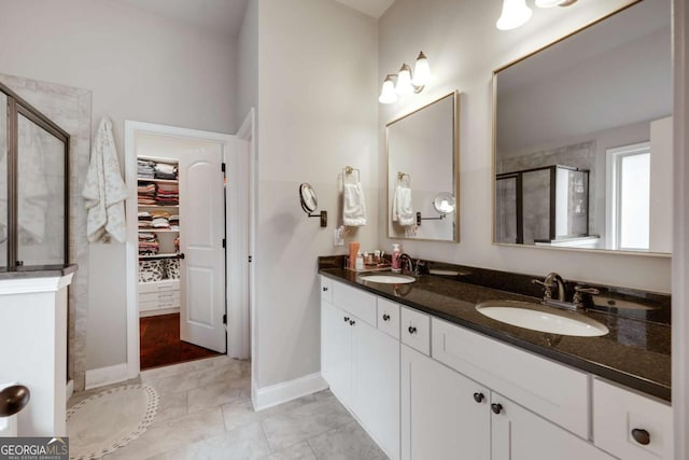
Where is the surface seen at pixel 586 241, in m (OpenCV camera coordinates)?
(1.00, 0.05, 1.17)

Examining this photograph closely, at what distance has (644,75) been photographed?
3.34 feet

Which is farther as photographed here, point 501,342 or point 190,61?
point 190,61

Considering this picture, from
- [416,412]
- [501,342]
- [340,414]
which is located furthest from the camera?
[340,414]

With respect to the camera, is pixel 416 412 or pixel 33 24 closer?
pixel 416 412

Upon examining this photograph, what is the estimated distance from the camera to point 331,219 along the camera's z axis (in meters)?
2.21

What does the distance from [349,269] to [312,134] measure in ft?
3.49

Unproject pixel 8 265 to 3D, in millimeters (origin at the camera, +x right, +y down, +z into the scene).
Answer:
(-1844, 195, 1547)

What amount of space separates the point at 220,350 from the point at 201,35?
3.02 m

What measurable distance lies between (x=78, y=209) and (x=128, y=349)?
3.92ft

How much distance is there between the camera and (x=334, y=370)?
1.95m

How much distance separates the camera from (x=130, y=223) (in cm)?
234

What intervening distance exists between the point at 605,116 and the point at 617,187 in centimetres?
29

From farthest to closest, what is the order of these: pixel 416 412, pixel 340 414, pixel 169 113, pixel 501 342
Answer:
pixel 169 113 → pixel 340 414 → pixel 416 412 → pixel 501 342

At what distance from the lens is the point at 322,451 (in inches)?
61.9

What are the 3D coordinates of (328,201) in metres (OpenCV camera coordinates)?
(-0.12, -0.22, 2.20)

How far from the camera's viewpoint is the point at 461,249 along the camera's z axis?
5.64 feet

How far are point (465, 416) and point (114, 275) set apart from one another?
268 centimetres

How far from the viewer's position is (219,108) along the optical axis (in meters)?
2.69

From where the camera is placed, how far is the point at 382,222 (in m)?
2.41

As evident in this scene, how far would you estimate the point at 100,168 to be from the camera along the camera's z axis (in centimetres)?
217

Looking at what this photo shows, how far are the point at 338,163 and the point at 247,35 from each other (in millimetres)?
1304

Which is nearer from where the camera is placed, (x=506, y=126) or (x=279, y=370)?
(x=506, y=126)
